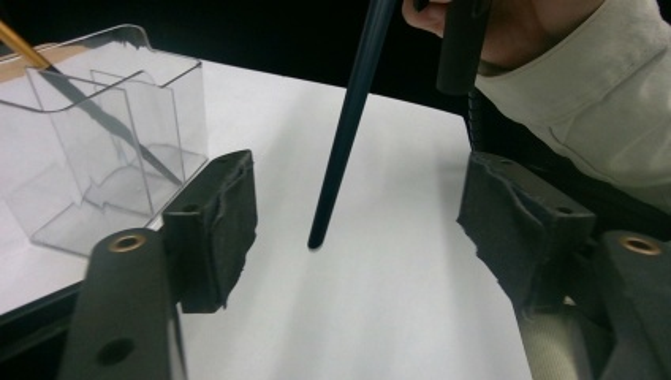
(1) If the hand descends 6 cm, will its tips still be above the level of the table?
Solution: Yes.
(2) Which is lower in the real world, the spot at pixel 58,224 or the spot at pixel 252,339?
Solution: The spot at pixel 252,339 is lower.
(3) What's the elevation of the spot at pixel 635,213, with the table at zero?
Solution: It's 2.6 cm up.
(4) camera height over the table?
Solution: The camera is at 18.5 cm.
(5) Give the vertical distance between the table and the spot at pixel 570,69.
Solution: It's 13.1 cm up.
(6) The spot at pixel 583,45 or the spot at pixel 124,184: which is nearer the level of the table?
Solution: It's the spot at pixel 124,184.
